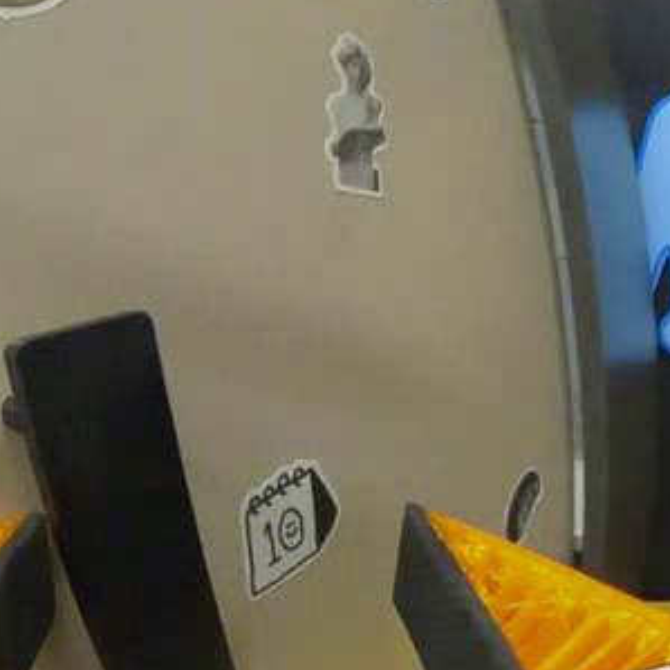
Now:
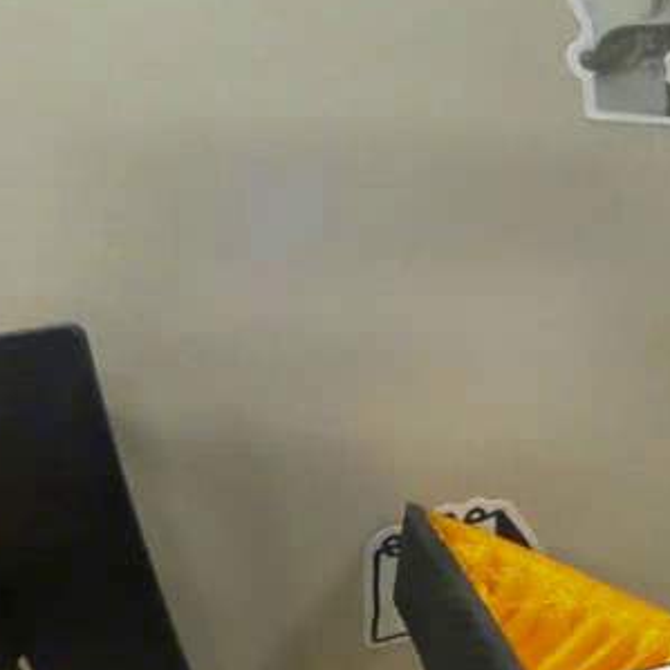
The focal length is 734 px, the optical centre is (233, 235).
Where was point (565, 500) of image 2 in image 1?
[384, 444]
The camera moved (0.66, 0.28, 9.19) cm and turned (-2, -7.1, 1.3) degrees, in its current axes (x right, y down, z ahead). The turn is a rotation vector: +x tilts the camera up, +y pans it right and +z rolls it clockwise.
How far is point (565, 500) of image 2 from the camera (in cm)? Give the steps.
In image 1: (384, 444)
Lens distortion: too large to triangulate
Estimated depth ≈ 15.5 cm
